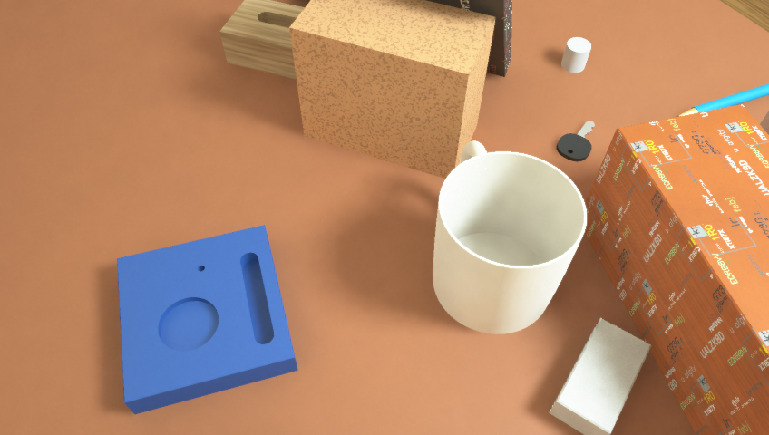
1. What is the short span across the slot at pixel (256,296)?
1.2cm
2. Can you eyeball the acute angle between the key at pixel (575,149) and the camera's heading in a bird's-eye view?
35 degrees
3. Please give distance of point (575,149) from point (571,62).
9.6cm
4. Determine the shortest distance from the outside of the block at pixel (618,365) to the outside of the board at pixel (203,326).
15.0cm
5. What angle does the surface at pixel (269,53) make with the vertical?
0 degrees
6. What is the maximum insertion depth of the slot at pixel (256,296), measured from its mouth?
1.0cm
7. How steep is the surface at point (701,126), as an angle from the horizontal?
0 degrees
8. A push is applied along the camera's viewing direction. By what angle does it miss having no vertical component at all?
54 degrees
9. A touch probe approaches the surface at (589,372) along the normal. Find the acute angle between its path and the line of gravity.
0 degrees
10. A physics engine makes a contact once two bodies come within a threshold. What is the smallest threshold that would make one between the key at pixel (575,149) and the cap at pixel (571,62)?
6.1cm
